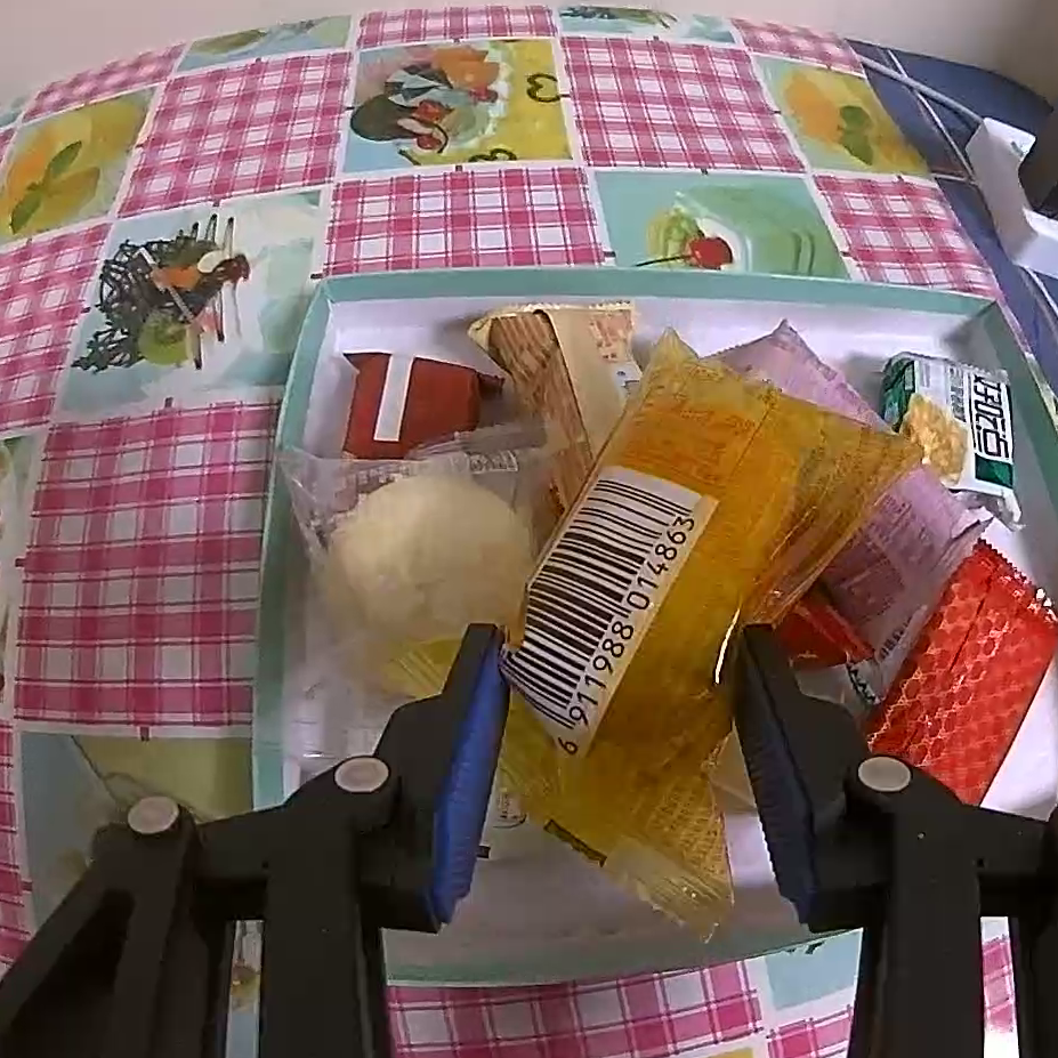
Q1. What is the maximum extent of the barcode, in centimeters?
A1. around 4.3 cm

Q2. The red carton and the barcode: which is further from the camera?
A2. the red carton

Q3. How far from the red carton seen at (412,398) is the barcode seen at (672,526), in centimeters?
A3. around 14.0 cm

